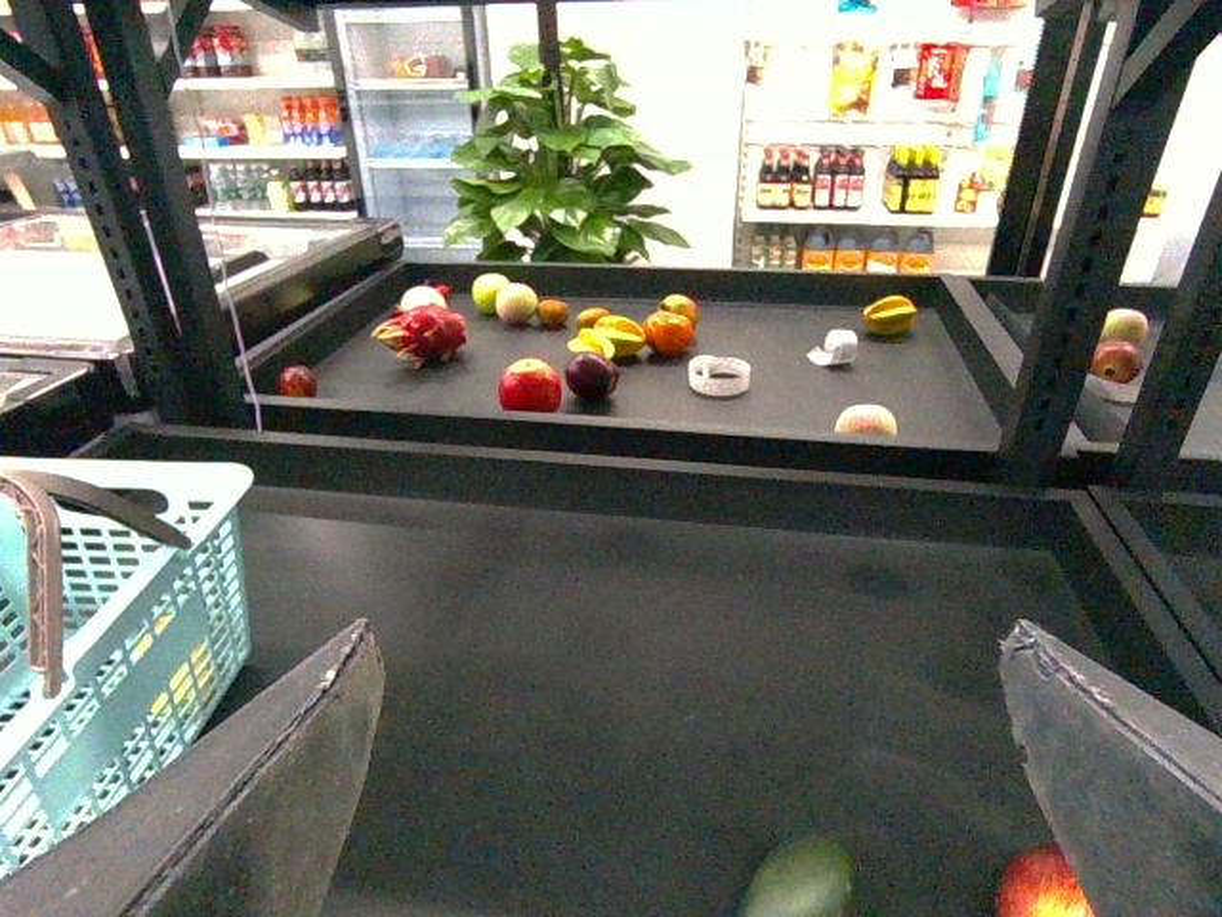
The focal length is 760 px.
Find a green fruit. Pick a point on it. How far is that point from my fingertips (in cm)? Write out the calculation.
Where the fingertips would meet: at (672, 637), depth ≈ 10.0 cm
Green fruit: at (802, 879), depth ≈ 47.1 cm
Forward = object depth − fingertip depth = 47.1 − 10.0 = 37.1 cm
Right of the fingertips ≈ 11.1 cm
Down from the fingertips ≈ 23.6 cm
Total distance = √(forward² + right² + down²) = √(37.1² + 11.1² + 23.6²) = 45.3 cm
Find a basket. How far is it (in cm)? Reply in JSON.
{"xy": [113, 631], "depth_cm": 47.9}
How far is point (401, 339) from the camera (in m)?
1.263
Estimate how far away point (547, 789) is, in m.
0.584
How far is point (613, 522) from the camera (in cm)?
88.4
